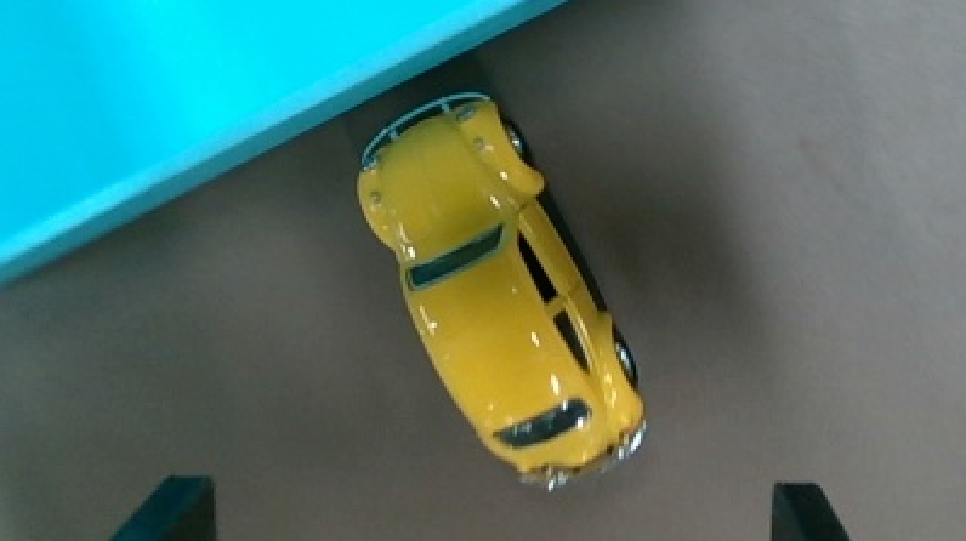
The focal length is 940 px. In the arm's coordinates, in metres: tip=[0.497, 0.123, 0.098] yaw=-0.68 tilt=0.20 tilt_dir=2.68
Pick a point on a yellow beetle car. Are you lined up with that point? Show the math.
Yellow beetle car: pixel (513, 323)
Spot straight below the gripper: (573, 351)
Error right in the image ≈ -0.014 m
Error up in the image ≈ 0.008 m
Image right, in the arm's axes = (cos(yaw), sin(yaw)) = (cos(-0.68), sin(-0.68)) = (0.778, -0.629)
Image up, in the arm's axes = (-sin(yaw), cos(yaw)) = (0.629, 0.778)
Move = error right · image right + error up · image up = -0.014 · (0.778, -0.629) + 0.008 · (0.629, 0.778) = (-0.006, 0.015) m
Goal = tip + move = (0.497, 0.123) + (-0.006, 0.015) = (0.491, 0.138) m
Distance to move = √((-0.006)² + 0.015²) = 0.016 m
Lined up (within 0.02 m)? 0.016 < 0.02, so yes
